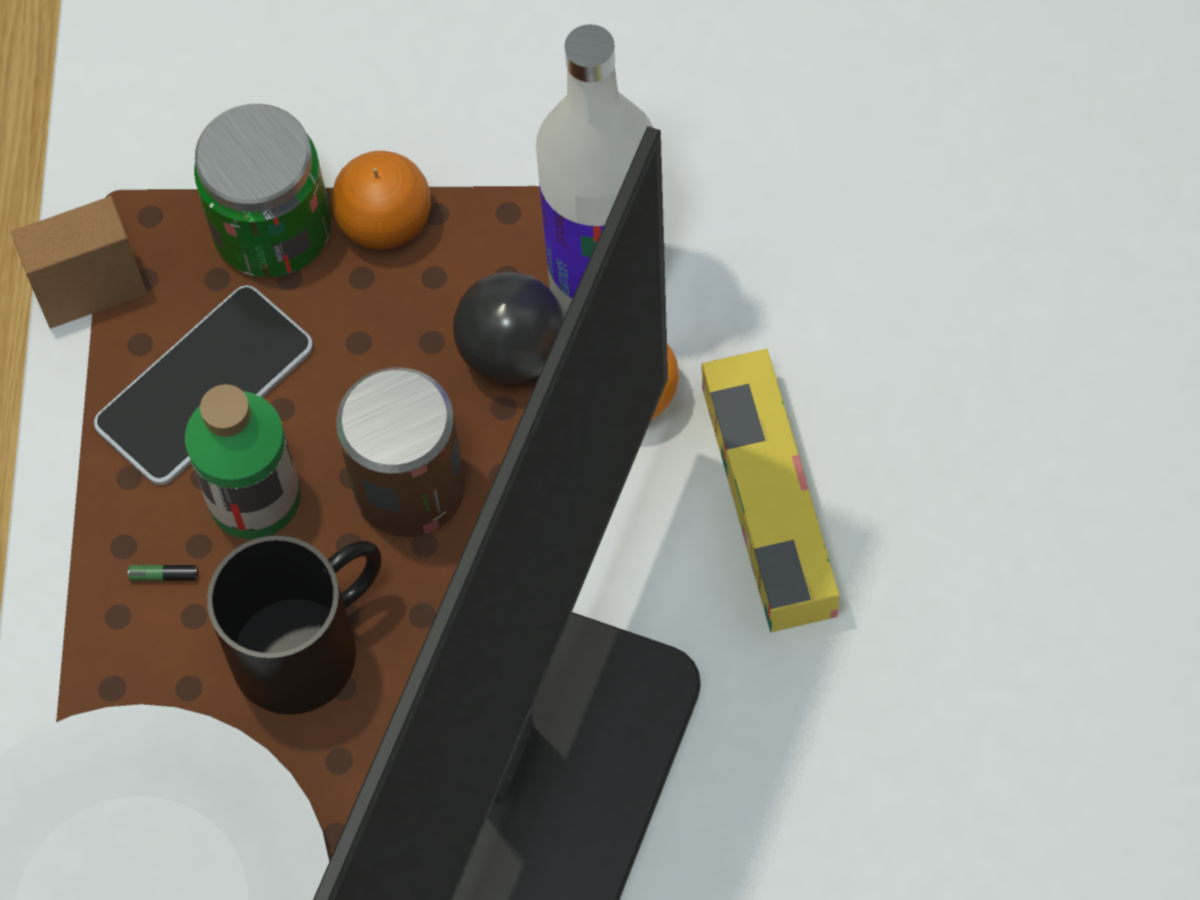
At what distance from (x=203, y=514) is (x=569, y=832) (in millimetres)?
332

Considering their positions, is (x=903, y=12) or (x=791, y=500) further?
(x=903, y=12)

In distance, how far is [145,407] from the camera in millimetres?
2042

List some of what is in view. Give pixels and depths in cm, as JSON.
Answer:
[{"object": "bottle", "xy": [243, 463], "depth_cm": 191.6}, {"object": "monitor", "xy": [512, 621], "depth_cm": 170.5}]

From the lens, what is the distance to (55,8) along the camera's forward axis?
10.160 ft

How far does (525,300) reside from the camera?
1.99 m

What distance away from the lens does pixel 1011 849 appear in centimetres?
190.2

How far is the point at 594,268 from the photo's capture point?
1630 mm

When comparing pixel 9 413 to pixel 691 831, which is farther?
pixel 9 413

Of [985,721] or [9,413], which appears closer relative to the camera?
[985,721]

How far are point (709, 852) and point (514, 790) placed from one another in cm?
12.8

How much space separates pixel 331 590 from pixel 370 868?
0.40 meters

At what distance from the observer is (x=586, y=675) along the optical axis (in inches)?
76.73

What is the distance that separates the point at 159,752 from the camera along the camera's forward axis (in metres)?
1.93

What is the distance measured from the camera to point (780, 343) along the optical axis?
2.06 meters

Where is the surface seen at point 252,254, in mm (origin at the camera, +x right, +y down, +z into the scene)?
(-234, -132, 2055)

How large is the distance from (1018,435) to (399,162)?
45.4cm

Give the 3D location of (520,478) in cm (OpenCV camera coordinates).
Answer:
(-4.2, 1.5, 160.1)
